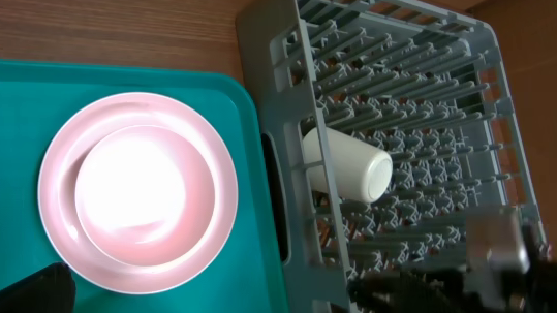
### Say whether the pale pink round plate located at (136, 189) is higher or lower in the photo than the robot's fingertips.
higher

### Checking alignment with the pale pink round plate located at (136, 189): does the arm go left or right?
left

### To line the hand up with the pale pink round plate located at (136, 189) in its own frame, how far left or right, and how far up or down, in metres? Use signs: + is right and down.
[-0.093, 0.090]

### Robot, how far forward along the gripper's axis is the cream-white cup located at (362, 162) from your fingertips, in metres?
0.232

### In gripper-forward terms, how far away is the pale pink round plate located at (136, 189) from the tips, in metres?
0.203

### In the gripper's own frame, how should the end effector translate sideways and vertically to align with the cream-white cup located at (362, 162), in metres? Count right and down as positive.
[0.127, 0.075]

